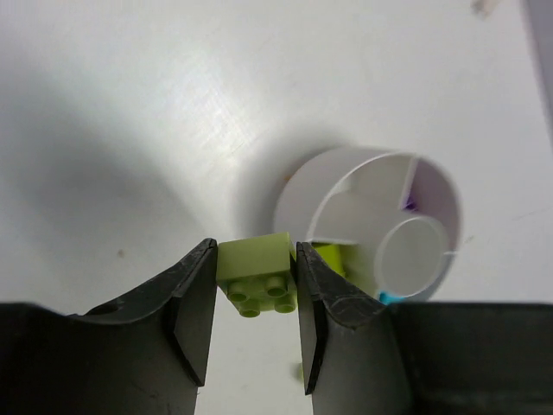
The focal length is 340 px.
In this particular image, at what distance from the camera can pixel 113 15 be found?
0.807 feet

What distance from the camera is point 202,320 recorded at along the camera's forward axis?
0.113m

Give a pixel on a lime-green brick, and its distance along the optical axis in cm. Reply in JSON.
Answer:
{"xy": [257, 272], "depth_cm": 13.8}

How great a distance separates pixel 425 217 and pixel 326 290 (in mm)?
177

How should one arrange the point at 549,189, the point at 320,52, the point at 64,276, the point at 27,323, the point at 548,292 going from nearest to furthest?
1. the point at 27,323
2. the point at 64,276
3. the point at 320,52
4. the point at 549,189
5. the point at 548,292

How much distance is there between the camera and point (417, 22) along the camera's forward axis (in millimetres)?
330

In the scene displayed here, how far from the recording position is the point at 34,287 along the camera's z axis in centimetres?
27.3

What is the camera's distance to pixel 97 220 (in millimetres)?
277

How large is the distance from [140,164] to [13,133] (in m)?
0.089

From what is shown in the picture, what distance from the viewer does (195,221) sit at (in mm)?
304

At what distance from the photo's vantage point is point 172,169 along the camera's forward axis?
287mm

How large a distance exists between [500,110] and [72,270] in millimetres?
481

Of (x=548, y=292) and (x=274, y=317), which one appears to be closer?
(x=274, y=317)

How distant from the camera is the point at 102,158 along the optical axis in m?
0.267

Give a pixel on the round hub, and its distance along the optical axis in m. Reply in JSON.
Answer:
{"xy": [415, 254], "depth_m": 0.274}

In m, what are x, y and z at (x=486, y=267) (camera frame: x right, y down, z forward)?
(0.292, 0.077, 0.454)

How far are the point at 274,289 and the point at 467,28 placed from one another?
1.208ft

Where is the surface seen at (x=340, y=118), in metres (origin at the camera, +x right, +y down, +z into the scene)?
(0.068, -0.089, 0.328)

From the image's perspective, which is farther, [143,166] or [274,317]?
[274,317]
